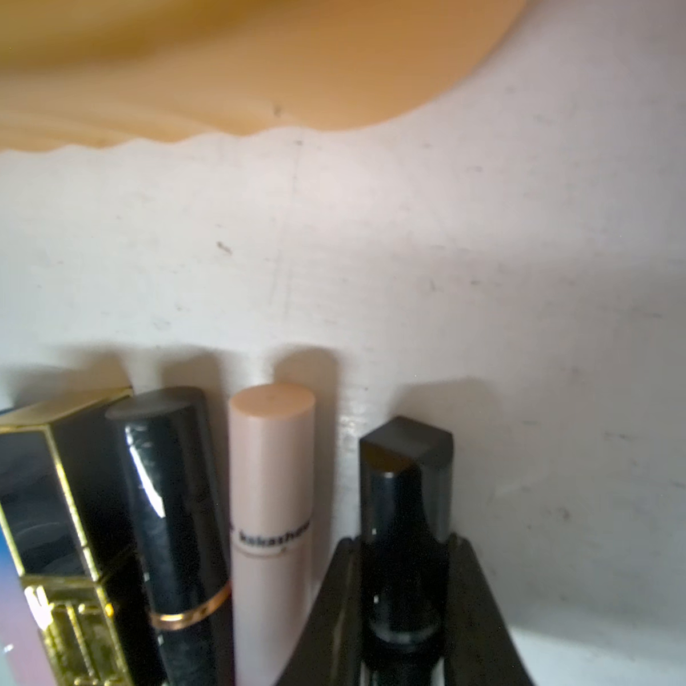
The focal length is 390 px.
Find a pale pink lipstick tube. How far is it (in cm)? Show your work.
Pixel: (269, 410)
Endpoints: (230, 534), (311, 534)
Size in pixels = 311 - 230 = 81 px
Physical size: about 1.8 cm
Depth = focal length * physical size / size in pixels = 390 * 1.8 / 81 = 8.7 cm
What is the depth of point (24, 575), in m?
0.092
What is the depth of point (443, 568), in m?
0.082
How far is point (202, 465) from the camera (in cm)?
9.1
